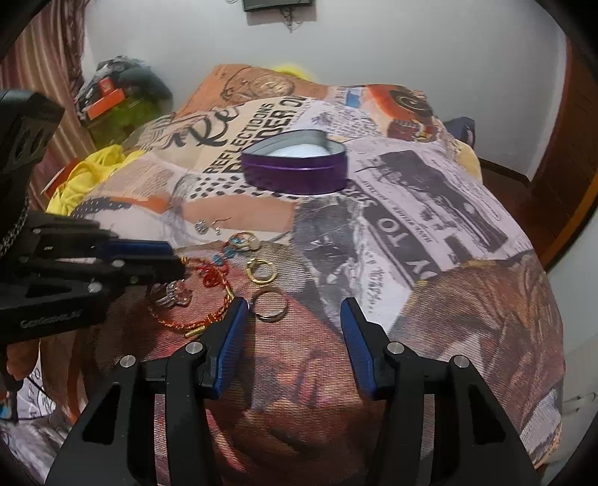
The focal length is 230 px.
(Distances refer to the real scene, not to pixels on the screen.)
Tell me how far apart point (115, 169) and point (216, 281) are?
0.59 m

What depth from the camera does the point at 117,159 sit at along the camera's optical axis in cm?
53.1

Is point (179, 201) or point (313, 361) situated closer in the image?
point (313, 361)

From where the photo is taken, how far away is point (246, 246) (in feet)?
0.54

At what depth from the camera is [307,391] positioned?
9.3 cm

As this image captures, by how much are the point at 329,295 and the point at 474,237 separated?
0.13m

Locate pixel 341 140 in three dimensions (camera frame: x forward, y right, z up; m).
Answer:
(0.277, 0.066, 0.141)

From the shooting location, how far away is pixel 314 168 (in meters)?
0.18

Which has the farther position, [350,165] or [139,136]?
[139,136]

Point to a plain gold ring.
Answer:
[268, 301]

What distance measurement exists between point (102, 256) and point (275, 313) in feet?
0.38

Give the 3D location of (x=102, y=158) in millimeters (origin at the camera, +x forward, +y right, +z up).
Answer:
(474, -561, 264)

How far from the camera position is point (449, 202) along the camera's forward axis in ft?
0.58

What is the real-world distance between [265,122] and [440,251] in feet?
1.03

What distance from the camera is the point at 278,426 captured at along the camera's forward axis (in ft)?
0.26

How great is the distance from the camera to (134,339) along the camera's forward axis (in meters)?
0.11

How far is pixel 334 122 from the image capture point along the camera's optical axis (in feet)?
1.06
